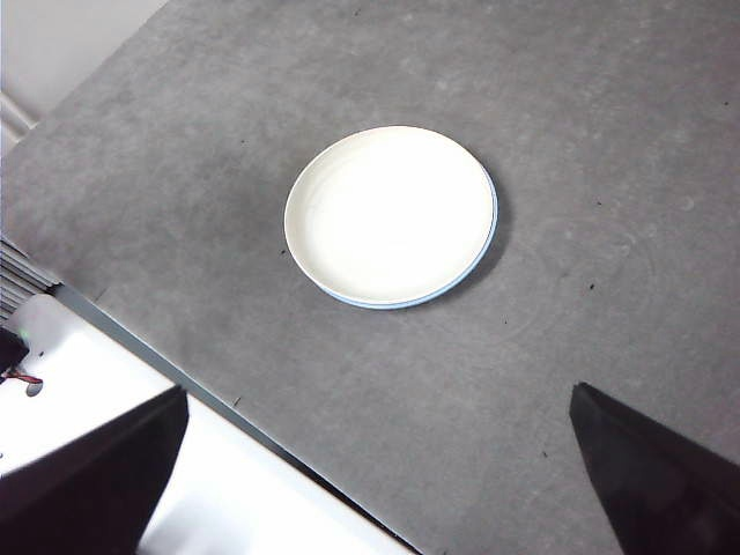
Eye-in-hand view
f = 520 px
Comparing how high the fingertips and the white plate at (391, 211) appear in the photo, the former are lower.
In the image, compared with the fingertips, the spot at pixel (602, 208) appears higher.
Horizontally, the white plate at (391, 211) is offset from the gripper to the right.
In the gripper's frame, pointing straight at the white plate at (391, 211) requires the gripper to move down.
